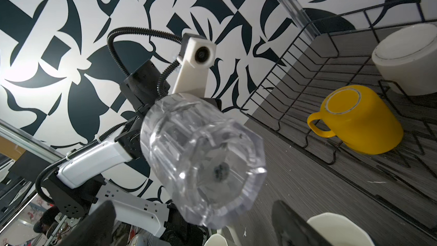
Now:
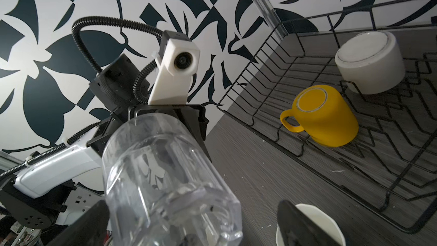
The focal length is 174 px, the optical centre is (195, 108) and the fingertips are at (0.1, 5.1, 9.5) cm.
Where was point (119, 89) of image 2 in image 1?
[145, 89]
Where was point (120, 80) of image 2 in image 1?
[145, 82]
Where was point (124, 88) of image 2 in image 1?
[148, 88]
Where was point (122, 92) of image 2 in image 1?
[147, 91]
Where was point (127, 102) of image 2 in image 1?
[152, 100]
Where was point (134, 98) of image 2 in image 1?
[157, 96]
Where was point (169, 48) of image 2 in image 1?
[190, 45]
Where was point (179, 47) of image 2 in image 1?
[198, 42]
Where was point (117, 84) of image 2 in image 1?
[143, 85]
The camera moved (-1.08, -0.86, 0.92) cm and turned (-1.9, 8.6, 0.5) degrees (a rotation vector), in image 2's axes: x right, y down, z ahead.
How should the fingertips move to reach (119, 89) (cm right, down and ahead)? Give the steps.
Same point in image 1: (145, 89)
Lens distortion: small
Corrected for the turn = (145, 89) rotated by (1.9, -8.6, -0.5) degrees = (115, 82)
Parallax in y = 82 − 89 = -7 px, too small to triangulate
Estimated depth ≈ 24.3 cm
Right of the camera ≈ -10.6 cm
Down from the camera ≈ -2.5 cm
From the fingertips = (right, down, depth) − fingertips = (-10.6, -2.5, 24.3) − (0.1, 5.1, 9.5) = (-10.7, -7.6, 14.8) cm
Would closing now pinch that exact spot? no
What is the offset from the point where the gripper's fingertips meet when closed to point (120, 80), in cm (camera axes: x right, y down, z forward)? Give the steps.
Same point in image 1: (145, 82)
Lens distortion: small
Corrected for the turn = (145, 82) rotated by (1.9, -8.6, -0.5) degrees = (115, 75)
Parallax in x = 115 − 120 = -5 px, too small to triangulate
Estimated depth ≈ 24.0 cm
Right of the camera ≈ -10.4 cm
Down from the camera ≈ -3.6 cm
From the fingertips = (right, down, depth) − fingertips = (-10.4, -3.6, 24.0) − (0.1, 5.1, 9.5) = (-10.5, -8.7, 14.5) cm
Would closing now pinch that exact spot? no
